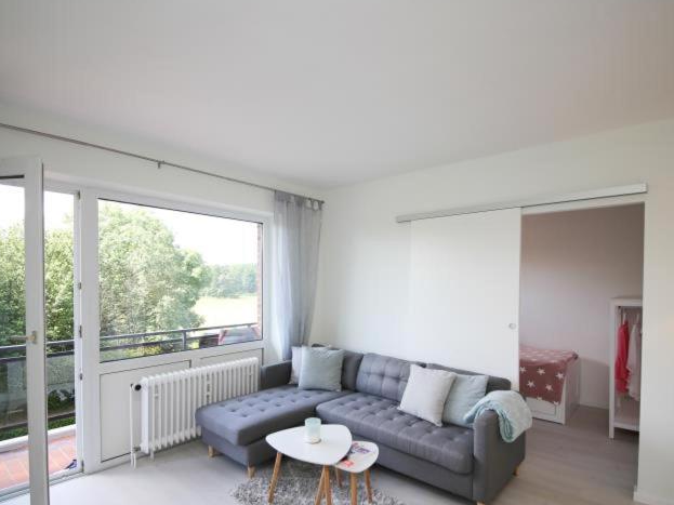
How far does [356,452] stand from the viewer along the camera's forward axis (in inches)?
91.8

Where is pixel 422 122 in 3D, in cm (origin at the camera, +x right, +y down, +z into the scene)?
(58, -85, 269)

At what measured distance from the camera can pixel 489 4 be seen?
1.58 m

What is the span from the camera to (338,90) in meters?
2.24

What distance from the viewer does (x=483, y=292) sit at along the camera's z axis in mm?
3256

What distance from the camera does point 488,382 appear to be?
2.89 m

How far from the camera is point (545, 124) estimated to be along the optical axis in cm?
270

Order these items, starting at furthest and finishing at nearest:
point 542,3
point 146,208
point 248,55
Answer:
point 146,208
point 248,55
point 542,3

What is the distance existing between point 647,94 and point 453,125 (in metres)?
1.06

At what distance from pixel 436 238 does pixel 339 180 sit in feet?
4.08

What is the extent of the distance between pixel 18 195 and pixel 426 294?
10.2 feet

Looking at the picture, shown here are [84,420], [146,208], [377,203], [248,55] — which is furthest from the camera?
[377,203]

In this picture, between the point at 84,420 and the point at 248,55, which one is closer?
the point at 248,55

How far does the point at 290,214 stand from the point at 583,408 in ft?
13.3

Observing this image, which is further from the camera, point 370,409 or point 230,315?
point 230,315

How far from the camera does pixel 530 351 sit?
4418 millimetres

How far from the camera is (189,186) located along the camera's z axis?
3.36 m

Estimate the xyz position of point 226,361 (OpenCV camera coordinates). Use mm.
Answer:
(-1104, 1119, 3638)

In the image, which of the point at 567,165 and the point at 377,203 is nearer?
the point at 567,165

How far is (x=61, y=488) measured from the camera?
2452mm

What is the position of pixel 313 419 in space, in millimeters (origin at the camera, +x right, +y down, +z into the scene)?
(-163, 1144, 2428)

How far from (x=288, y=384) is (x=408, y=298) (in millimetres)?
1500

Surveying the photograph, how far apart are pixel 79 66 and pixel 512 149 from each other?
9.79ft
